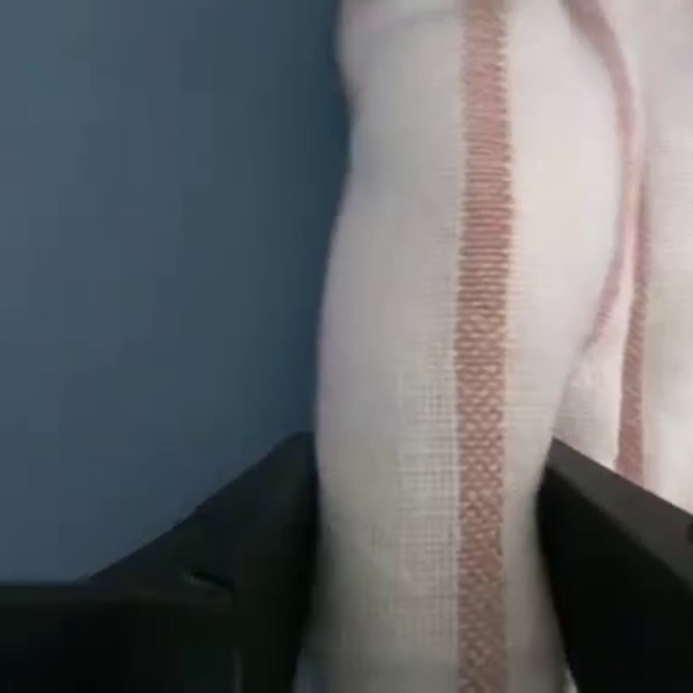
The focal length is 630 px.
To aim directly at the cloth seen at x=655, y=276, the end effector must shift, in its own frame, up.
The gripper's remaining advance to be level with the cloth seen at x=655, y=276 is 35 mm.
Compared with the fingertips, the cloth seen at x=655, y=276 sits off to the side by 51 mm to the right.
